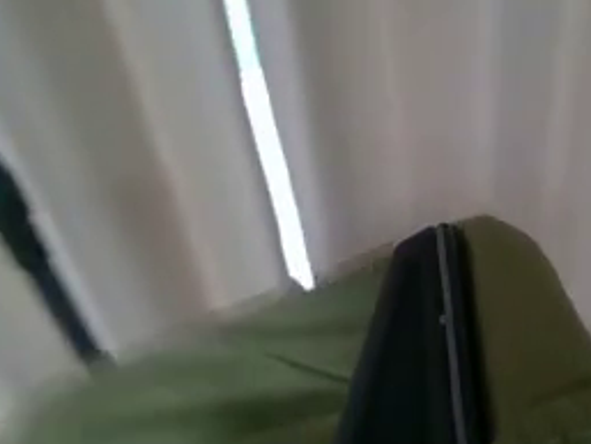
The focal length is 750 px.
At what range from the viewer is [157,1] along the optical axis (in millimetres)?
623

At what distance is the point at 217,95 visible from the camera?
2.199 feet

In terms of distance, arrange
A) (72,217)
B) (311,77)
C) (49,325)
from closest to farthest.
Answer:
(311,77) → (72,217) → (49,325)

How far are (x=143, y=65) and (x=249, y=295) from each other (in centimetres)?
30.1

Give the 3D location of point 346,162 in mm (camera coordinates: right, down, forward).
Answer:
(51, -58, 733)

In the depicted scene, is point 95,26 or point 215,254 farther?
point 215,254

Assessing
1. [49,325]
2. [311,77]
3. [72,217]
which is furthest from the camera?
[49,325]

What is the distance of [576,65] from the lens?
0.663m

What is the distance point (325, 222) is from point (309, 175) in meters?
0.072

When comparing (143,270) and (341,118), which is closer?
(341,118)

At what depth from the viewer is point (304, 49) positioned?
24.33 inches

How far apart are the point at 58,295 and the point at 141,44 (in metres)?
0.228

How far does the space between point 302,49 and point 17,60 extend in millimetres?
231

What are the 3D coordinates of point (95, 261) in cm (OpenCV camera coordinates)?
(-20.5, 4.2, 82.2)

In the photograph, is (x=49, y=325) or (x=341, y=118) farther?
(x=49, y=325)

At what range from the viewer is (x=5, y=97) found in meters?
0.667

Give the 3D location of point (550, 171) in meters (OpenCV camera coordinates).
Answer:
(0.265, -0.054, 0.756)

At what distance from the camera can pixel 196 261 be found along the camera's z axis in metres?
0.881

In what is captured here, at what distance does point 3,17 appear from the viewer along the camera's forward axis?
2.058 feet

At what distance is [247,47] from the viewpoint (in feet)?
2.018

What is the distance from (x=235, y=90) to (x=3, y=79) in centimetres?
18.5

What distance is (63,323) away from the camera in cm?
59.8
